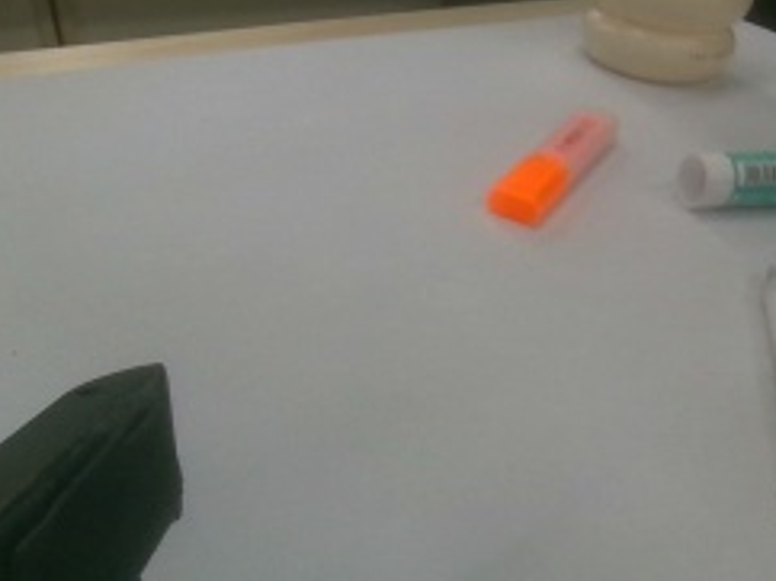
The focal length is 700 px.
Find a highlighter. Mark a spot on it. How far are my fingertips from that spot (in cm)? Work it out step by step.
Where the fingertips would meet: pixel (473, 396), depth ≈ 11.4 cm
Highlighter: pixel (546, 171), depth ≈ 31.2 cm
Ahead = object depth - fingertip depth = 31.2 - 11.4 = 19.8 cm
Right of the fingertips ≈ 5.0 cm
Down from the fingertips ≈ -8.8 cm
Total distance = sqrt(ahead^2 + right^2 + down^2) = sqrt(19.8^2 + 5.0^2 + (-8.8)^2) = 22.2 cm
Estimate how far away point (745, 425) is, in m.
0.221
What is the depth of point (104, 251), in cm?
25.5
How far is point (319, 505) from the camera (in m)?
0.182
